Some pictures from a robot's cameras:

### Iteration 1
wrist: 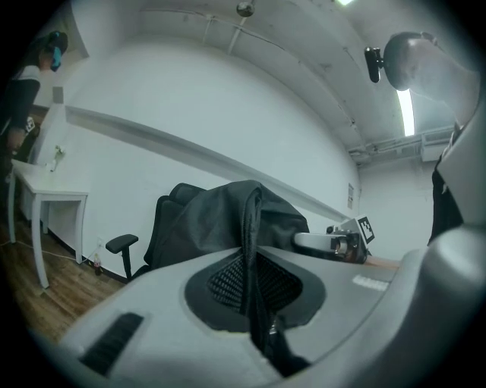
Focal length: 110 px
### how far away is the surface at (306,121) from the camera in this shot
approximately 1.45 metres

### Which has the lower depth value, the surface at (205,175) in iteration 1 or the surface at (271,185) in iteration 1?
the surface at (205,175) in iteration 1

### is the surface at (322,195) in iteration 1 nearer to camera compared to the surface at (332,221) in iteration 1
yep


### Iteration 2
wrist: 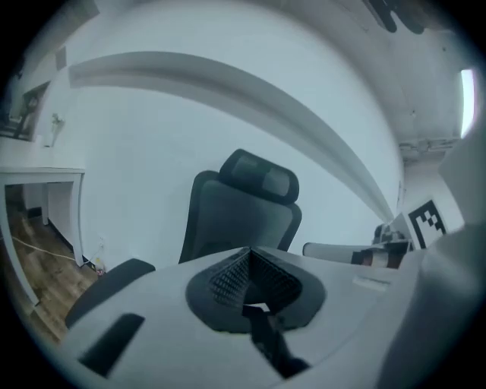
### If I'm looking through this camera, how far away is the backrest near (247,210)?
approximately 0.51 metres

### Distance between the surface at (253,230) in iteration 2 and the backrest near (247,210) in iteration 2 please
approximately 0.10 metres

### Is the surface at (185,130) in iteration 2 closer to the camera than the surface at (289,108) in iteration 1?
yep

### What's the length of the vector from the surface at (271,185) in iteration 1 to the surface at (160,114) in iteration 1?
approximately 1.27 metres

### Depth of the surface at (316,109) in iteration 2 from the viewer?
approximately 0.46 metres

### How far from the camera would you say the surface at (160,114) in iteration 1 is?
approximately 0.72 metres

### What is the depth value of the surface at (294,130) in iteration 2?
approximately 0.63 metres

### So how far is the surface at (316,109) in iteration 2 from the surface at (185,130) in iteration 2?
approximately 0.68 metres

